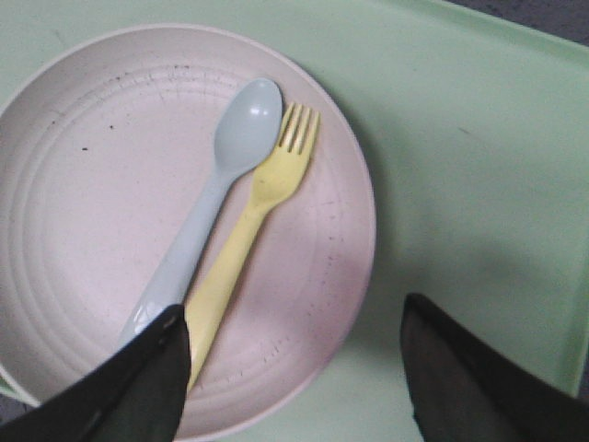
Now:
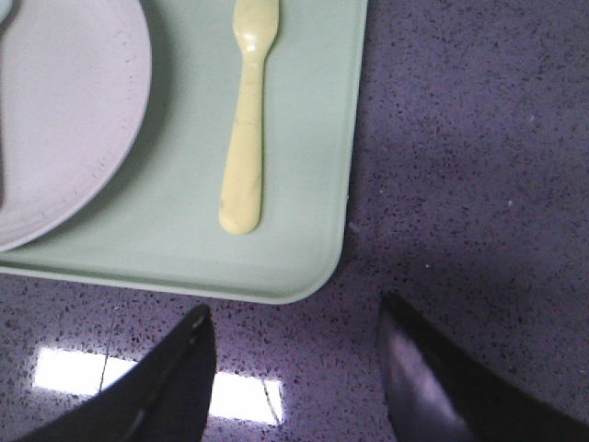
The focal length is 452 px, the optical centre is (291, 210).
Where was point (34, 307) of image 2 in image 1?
out of view
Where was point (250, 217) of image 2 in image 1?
hidden
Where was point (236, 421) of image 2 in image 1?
out of view
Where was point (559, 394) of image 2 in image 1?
out of view
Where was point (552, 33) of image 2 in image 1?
out of view
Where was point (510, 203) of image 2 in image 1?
out of view
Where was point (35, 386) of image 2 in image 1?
out of view
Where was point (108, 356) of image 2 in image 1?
out of view
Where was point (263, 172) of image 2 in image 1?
hidden
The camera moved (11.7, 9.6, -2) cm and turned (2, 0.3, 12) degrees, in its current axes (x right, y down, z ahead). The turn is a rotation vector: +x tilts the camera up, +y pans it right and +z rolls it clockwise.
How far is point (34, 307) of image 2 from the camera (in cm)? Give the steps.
Match in image 1: out of view, so can't triangulate
Depth by eye ≈ 24.8 cm
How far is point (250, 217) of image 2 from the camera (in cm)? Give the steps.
Match in image 1: hidden, so can't triangulate
Depth by eye ≈ 24.7 cm
